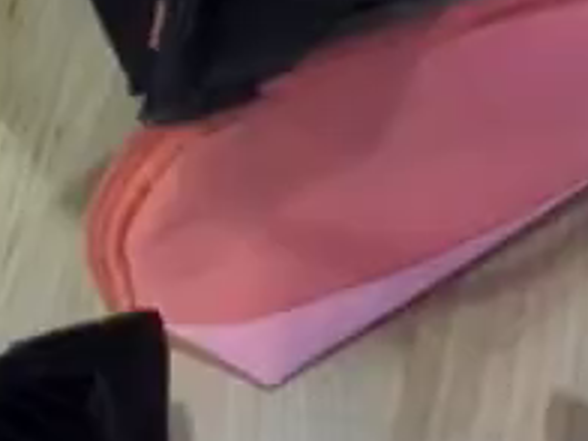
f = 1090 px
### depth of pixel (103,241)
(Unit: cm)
I'd say 25.9 cm.

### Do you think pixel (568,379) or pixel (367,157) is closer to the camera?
It looks like pixel (367,157) is nearer.

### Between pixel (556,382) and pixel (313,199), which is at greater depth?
Pixel (556,382), it's more distant.

